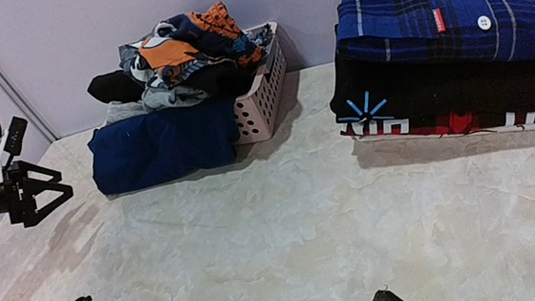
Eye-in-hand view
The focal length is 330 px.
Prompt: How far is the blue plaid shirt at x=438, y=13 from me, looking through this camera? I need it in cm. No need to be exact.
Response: 23 cm

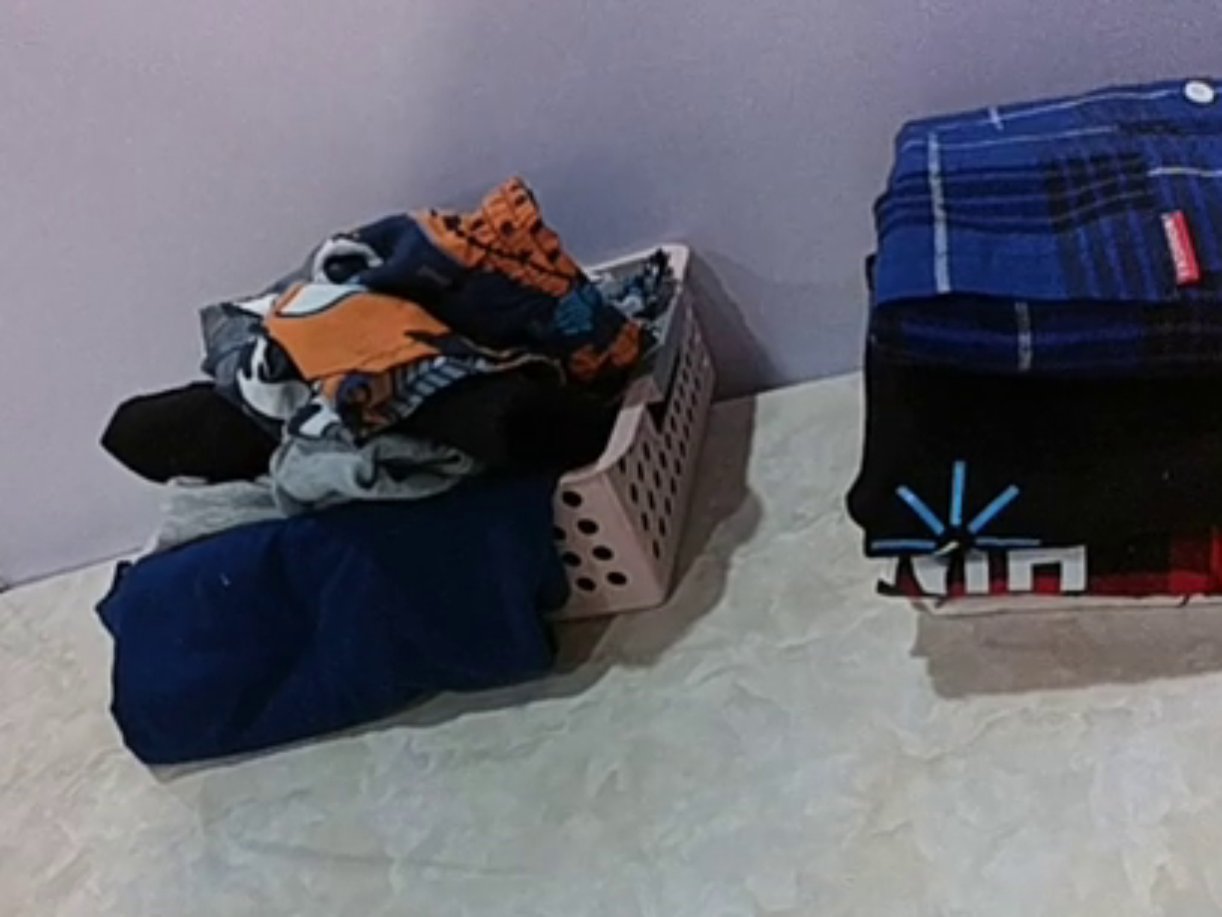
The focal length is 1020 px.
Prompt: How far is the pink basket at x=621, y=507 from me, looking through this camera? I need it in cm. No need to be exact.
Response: 40 cm

